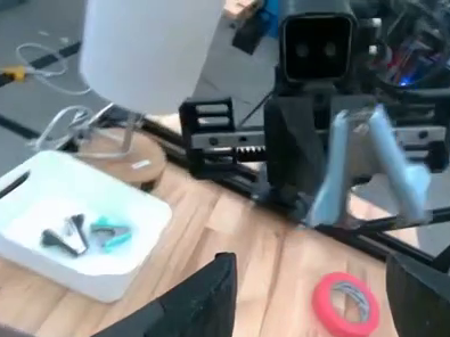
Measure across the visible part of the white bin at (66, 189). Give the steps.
True size ≈ 15.4 cm
Edge pixels: (39, 273), (91, 167)
Size in pixels = √((91 − 39)² + (273 − 167)²) = 118 px
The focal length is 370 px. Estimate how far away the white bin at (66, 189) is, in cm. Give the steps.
Depth = focal length × true size ÷ size in pixels = 370 × 15.4 ÷ 118 = 48.3 cm
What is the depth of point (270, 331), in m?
0.550
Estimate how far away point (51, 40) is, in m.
2.353
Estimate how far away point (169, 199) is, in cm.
64.8
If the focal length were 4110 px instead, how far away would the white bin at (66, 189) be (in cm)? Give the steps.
Depth = focal length × true size ÷ size in pixels = 4110 × 15.4 ÷ 118 = 536.4 cm
